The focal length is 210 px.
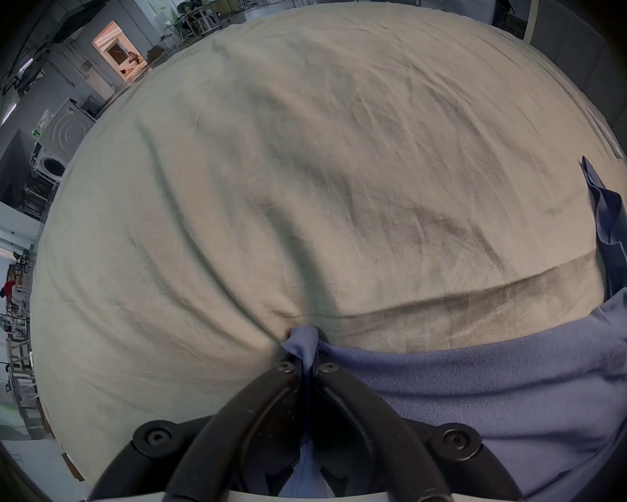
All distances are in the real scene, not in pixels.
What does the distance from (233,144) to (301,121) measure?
1.81 inches

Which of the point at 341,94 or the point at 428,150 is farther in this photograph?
the point at 341,94

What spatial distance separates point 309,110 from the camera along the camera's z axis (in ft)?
0.385

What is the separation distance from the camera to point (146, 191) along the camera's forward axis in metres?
0.127

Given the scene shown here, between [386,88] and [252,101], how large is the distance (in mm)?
100

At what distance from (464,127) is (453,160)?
3.3cm

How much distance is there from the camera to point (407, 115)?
0.106 meters

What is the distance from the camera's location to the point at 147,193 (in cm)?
12.6

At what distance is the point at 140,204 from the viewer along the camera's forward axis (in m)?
0.126

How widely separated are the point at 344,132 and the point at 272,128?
0.046 meters

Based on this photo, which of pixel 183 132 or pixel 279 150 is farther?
pixel 183 132

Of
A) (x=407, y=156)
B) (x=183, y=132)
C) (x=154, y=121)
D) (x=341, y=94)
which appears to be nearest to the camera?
(x=407, y=156)

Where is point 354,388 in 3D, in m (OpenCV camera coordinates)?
(0.016, 0.053, 0.068)

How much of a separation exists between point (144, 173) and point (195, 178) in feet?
0.251

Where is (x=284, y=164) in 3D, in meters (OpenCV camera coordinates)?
(-0.016, -0.048, 0.108)

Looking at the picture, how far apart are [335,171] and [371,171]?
19 millimetres

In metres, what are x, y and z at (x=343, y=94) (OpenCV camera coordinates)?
(0.021, -0.109, 0.119)

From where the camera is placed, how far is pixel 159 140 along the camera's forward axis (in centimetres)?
14.7

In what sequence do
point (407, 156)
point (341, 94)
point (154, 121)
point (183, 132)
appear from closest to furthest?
point (407, 156) < point (341, 94) < point (183, 132) < point (154, 121)

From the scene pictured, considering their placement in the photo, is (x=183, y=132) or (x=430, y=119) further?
(x=183, y=132)

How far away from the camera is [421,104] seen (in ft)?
0.352

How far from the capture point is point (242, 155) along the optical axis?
11.5 cm

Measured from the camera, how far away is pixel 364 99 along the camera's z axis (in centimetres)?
11.5
